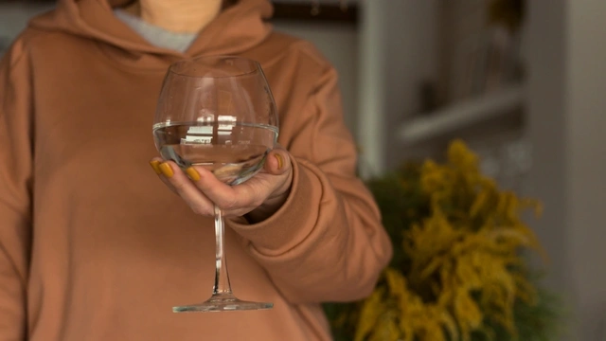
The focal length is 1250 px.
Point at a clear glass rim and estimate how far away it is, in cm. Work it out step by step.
Location: (207, 65)
Opposite edges: (169, 67), (260, 66)
Size in pixels = sqrt((260 - 169)^2 + (67 - 66)^2) = 91 px
Physical size ≈ 7.6 cm
Depth = focal length * physical size / size in pixels = 1250 * 7.6 / 91 = 104.4 cm
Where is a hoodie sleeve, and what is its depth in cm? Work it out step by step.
Location: (321, 212)
Opposite edges: (321, 301), (327, 66)
Size in pixels = sqrt((327 - 321)^2 + (301 - 66)^2) = 235 px
Physical size ≈ 22.7 cm
Depth = focal length * physical size / size in pixels = 1250 * 22.7 / 235 = 120.7 cm
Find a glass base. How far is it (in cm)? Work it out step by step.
Location: (222, 305)
Opposite edges: (172, 307), (273, 303)
Size in pixels = sqrt((273 - 172)^2 + (307 - 303)^2) = 101 px
Physical size ≈ 8.0 cm
Depth = focal length * physical size / size in pixels = 1250 * 8.0 / 101 = 99.0 cm
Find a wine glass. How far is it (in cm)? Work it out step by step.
Location: (218, 139)
Opposite edges: (214, 56), (225, 310)
Size in pixels = sqrt((225 - 214)^2 + (310 - 56)^2) = 254 px
Physical size ≈ 20.0 cm
Depth = focal length * physical size / size in pixels = 1250 * 20.0 / 254 = 98.4 cm
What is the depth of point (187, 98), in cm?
98.3
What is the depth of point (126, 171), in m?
1.232
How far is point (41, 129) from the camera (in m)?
1.251
